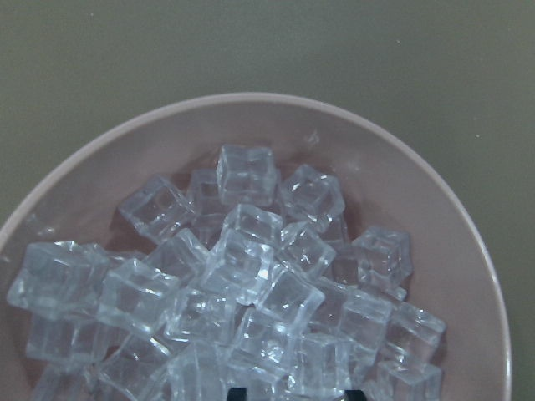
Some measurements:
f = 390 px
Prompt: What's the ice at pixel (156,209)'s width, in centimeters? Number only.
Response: 2.7

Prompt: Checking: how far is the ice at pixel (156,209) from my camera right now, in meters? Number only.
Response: 0.182

